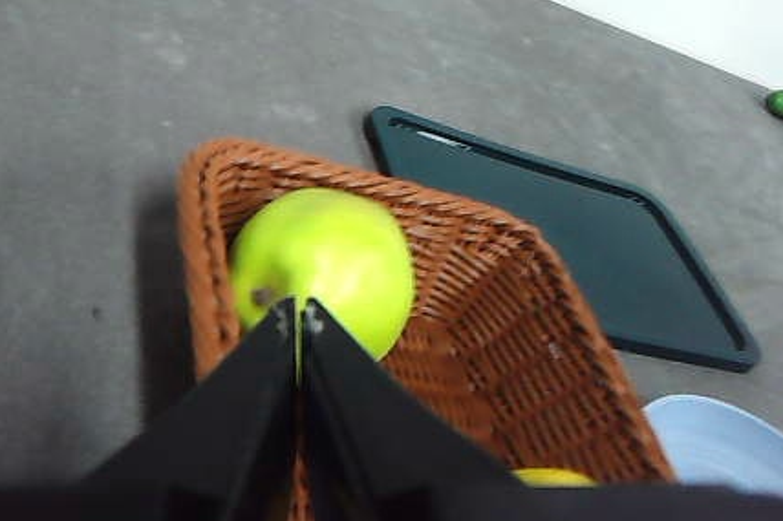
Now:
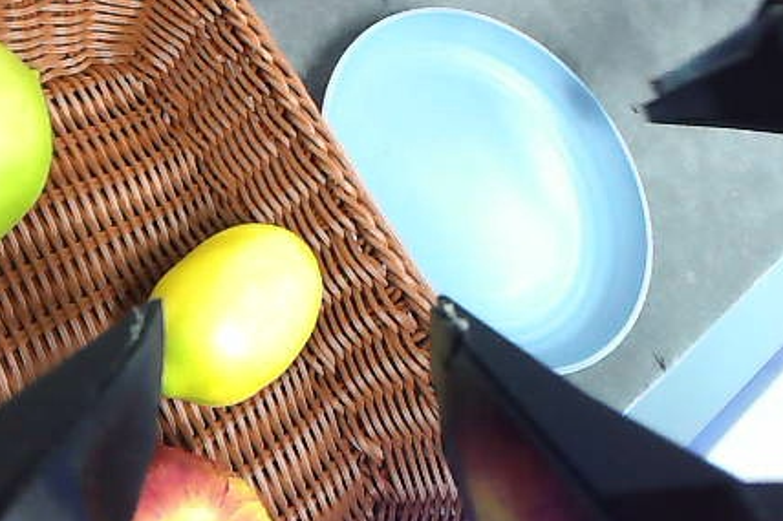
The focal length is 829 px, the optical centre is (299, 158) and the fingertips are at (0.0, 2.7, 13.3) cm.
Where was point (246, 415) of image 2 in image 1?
out of view
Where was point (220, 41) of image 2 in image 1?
[548, 322]
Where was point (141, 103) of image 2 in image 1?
[453, 363]
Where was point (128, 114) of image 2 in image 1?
[440, 366]
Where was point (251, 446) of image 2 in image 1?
out of view
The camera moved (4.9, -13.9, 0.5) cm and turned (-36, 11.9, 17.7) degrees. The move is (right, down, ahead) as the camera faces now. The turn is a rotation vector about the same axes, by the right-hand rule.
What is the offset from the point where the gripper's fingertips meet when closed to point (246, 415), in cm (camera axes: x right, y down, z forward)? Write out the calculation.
In image 1: out of view, so can't triangulate
Depth by eye ≈ 33.2 cm
Right of the camera = (x - centre x) * depth / focal length = (246 - 299) * 33.2 / 829 = -2.1 cm
Down from the camera = (y - centre y) * depth / focal length = (415 - 158) * 33.2 / 829 = 10.3 cm
Offset = (right, down, depth) - fingertips = (-2.1, 10.3, 33.2) - (0.0, 2.7, 13.3) = (-2.1, 7.6, 19.9) cm
Between the fingers? no
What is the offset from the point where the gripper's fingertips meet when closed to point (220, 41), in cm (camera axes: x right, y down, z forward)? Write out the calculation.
In image 1: (548, 322)
Lens distortion: small
With the camera's turn undone = (548, 322) rotated by (36, -11.9, -17.7) degrees = (336, -279)
Shift in y = -279 - 41 = -320 px
Pixels from centre = -279 - 158 = -437 px
Depth = (focal length * move down - pixels from centre * move ahead) / shift = (829 * (-13.9) - (-437) * 0.5) / (-320) = (-11523.1 - (-218.5)) / (-320) = -11304.6 / (-320) = 35.3 cm
Right of the camera = (x - centre x) * depth / focal length = (220 - 299) * 35.3 / 829 = -3.4 cm
Down from the camera = (y - centre y) * depth / focal length = (41 - 158) * 35.3 / 829 = -5.0 cm
Offset = (right, down, depth) - fingertips = (-3.4, -5.0, 35.3) - (0.0, 2.7, 13.3) = (-3.4, -7.7, 22.0) cm
Between the fingers? no
